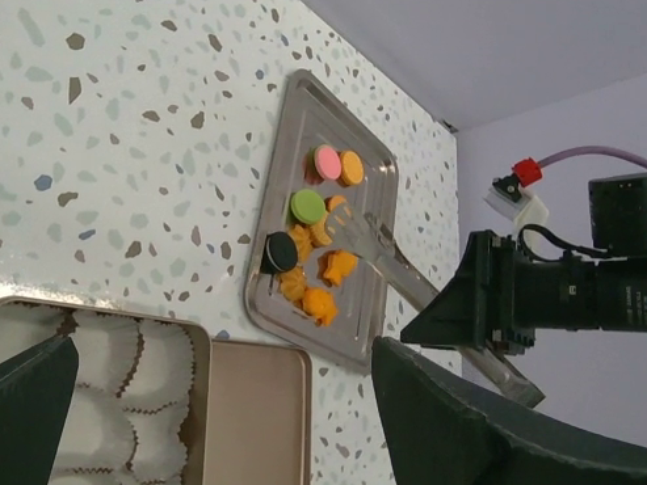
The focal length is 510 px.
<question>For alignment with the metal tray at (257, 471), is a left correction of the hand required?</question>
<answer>No</answer>
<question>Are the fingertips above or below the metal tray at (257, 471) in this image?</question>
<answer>Above</answer>
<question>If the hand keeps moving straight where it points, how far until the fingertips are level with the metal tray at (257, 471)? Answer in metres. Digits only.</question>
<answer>0.106</answer>
